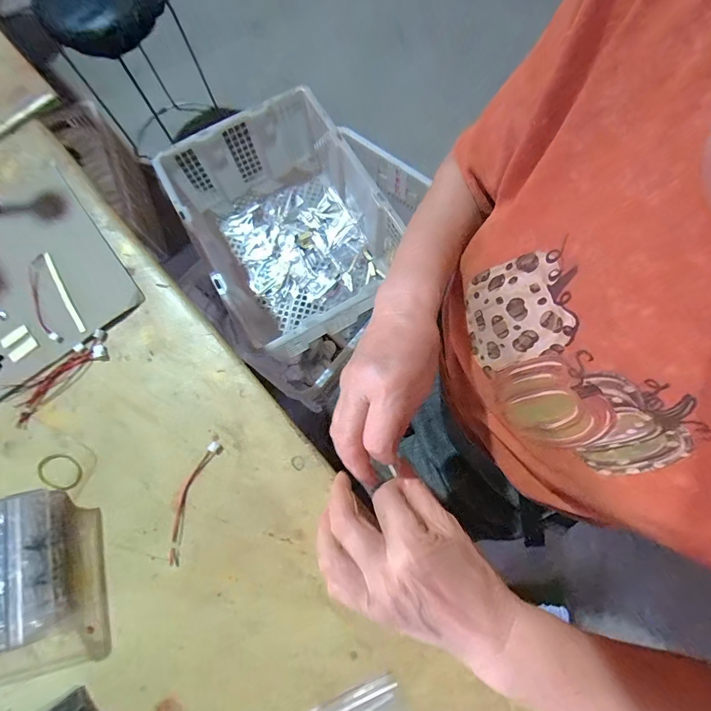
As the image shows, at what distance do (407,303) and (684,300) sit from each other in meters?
0.16

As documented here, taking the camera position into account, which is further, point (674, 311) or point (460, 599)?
point (460, 599)

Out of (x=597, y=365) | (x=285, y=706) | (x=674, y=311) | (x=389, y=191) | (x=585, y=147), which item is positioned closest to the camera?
(x=674, y=311)

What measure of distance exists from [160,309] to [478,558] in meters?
0.35

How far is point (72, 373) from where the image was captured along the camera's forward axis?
34.7 centimetres

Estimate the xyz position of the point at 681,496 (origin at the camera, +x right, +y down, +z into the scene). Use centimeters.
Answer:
(20.3, 8.7, 22.4)

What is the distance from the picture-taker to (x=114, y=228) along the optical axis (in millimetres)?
384

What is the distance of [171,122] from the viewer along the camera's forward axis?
1.38 meters

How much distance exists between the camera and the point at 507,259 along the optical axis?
0.29 metres

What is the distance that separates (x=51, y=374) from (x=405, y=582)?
367 millimetres

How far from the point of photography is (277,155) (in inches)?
33.60

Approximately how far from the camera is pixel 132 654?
0.29 meters

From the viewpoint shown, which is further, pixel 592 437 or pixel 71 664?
pixel 71 664

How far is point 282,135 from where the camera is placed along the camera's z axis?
818 millimetres

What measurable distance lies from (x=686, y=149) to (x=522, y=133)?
0.12 m

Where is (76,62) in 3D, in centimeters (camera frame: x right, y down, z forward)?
(-85.1, -89.2, 109.8)

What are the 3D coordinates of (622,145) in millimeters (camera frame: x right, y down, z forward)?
(145, -114, 195)

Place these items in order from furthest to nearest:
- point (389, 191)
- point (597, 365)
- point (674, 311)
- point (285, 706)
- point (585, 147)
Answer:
point (389, 191), point (285, 706), point (597, 365), point (585, 147), point (674, 311)

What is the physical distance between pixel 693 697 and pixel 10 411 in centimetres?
56.8

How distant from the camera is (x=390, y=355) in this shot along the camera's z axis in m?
0.25

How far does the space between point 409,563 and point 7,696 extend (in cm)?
34.2

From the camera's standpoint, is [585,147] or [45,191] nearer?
[585,147]

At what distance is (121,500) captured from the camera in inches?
12.41
